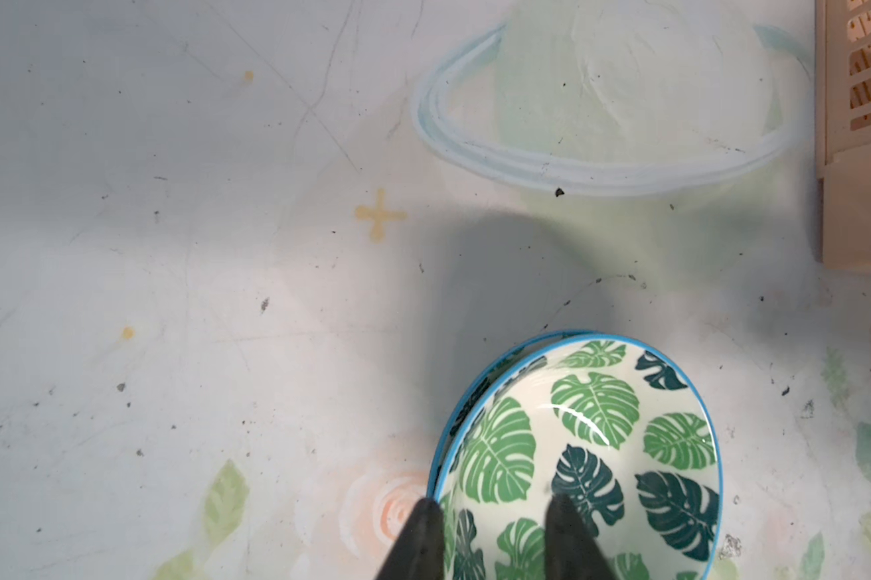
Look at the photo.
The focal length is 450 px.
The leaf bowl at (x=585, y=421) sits 13 centimetres from the gripper's fingertips.
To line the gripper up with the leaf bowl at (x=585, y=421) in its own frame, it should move 4 centimetres right and 8 centimetres down.
